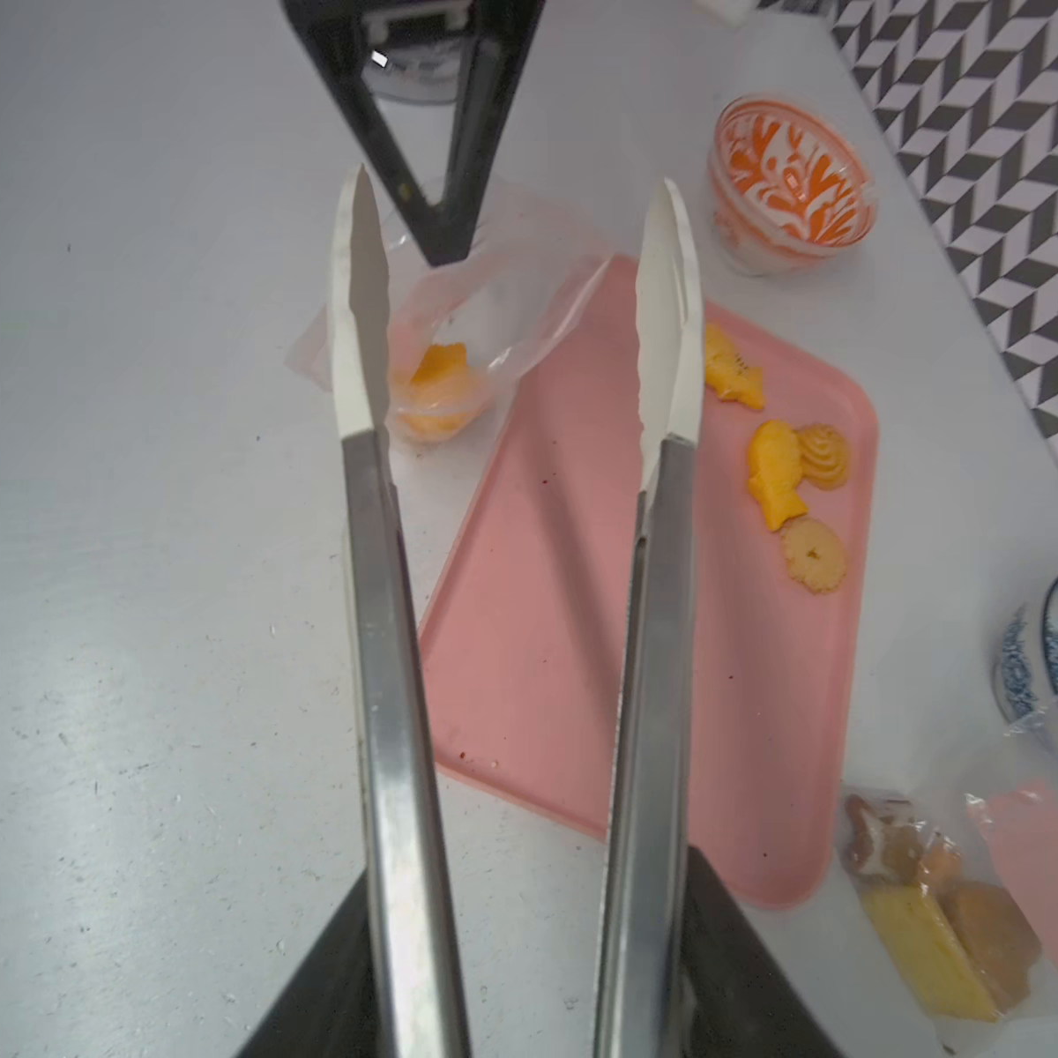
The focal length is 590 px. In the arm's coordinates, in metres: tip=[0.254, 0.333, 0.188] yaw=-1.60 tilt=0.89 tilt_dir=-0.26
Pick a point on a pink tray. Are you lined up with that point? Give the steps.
Pink tray: at (525, 614)
Where the gripper would land if lowered vertically: (385, 842)
Error right in the image ≈ 0.062 m
Error up in the image ≈ 0.098 m
Image right, in the arm's axes = (cos(yaw), sin(yaw)) = (cos(-1.60), sin(-1.60)) = (-0.029, -1.000)
Image up, in the arm's axes = (-sin(yaw), cos(yaw)) = (1.000, -0.029)
Move = error right × image right + error up × image up = 0.062 × (-0.029, -1.000) + 0.098 × (1.000, -0.029) = (0.096, -0.065) m
Goal = tip + move = (0.254, 0.333) + (0.096, -0.065) = (0.350, 0.268) m
Length of the move = √(0.096² + (-0.065)²) = 0.116 m
Lined up (within 0.02 m)? 0.116 ≥ 0.02, so no
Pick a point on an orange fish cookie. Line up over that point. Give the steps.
Orange fish cookie: at (772, 453)
Where the gripper would land if lowered vertically: (385, 842)
Error right in the image ≈ 0.211 m
Error up in the image ≈ 0.200 m
Image right, in the arm's axes = (cos(yaw), sin(yaw)) = (cos(-1.60), sin(-1.60)) = (-0.029, -1.000)
Image up, in the arm's axes = (-sin(yaw), cos(yaw)) = (1.000, -0.029)
Move = error right × image right + error up × image up = 0.211 × (-0.029, -1.000) + 0.200 × (1.000, -0.029) = (0.194, -0.217) m
Goal = tip + move = (0.254, 0.333) + (0.194, -0.217) = (0.448, 0.116) m
Length of the move = √(0.194² + (-0.217)²) = 0.291 m
Lined up to begin with (within 0.02 m)? 0.291 ≥ 0.02, so no
